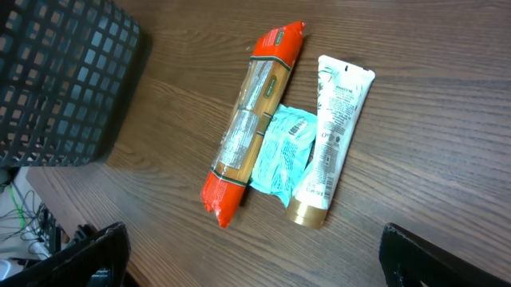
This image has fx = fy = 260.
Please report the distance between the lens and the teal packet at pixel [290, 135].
about 348 mm
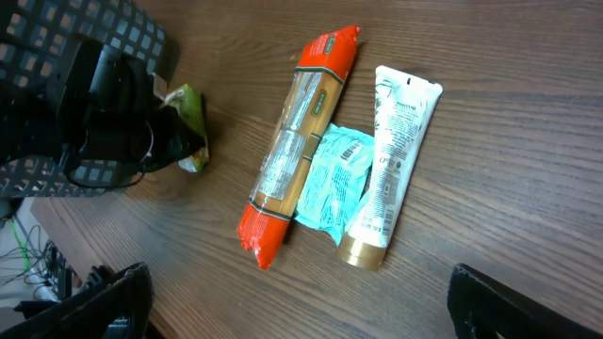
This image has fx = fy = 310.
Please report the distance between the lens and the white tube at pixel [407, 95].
about 316 mm
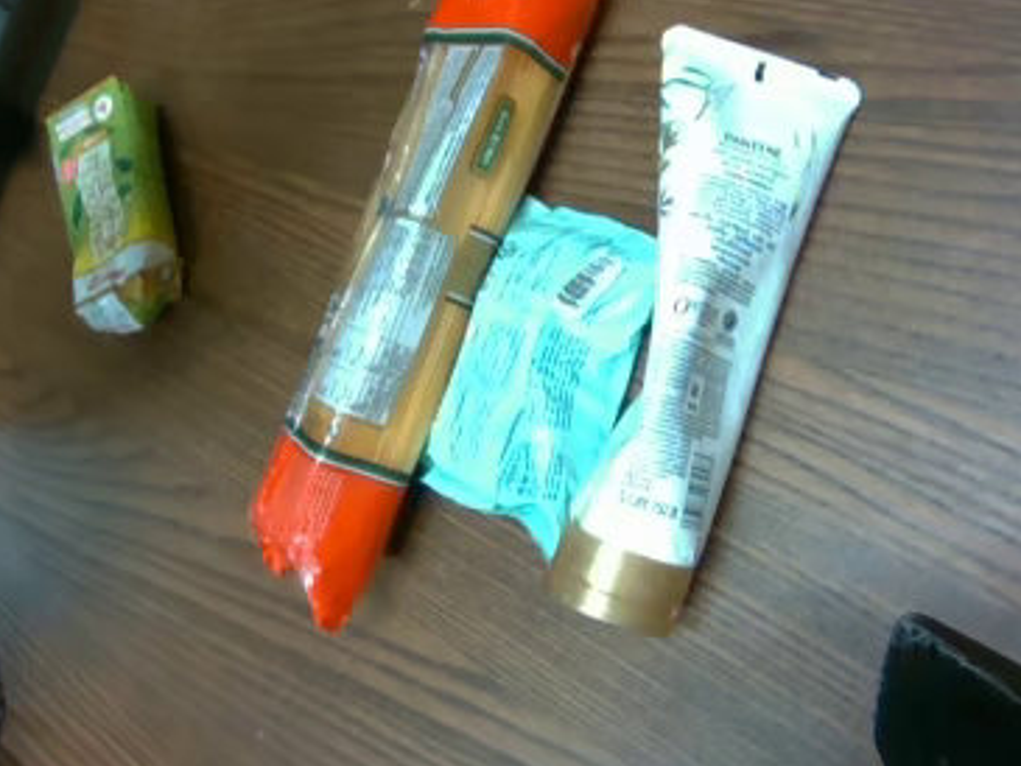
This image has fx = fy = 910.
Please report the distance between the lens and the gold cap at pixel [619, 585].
about 303 mm
